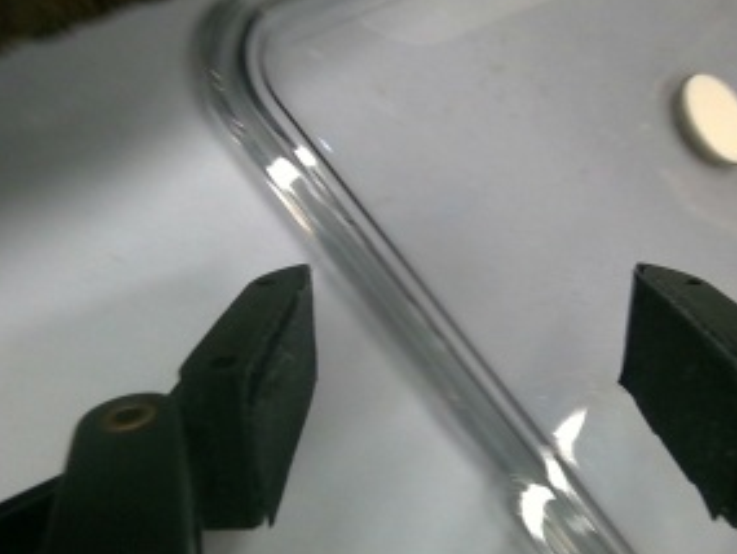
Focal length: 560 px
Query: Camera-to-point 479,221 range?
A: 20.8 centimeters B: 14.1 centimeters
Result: B
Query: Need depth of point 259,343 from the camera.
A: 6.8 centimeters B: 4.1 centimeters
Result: A
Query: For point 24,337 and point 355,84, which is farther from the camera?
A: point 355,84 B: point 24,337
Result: A
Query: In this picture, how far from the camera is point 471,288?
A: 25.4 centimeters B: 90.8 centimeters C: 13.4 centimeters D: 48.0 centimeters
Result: C
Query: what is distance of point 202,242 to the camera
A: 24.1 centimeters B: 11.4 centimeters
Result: B
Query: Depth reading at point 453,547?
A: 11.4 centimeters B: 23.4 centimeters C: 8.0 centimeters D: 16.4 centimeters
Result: A
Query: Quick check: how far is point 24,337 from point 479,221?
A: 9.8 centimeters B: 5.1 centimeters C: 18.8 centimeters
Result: A
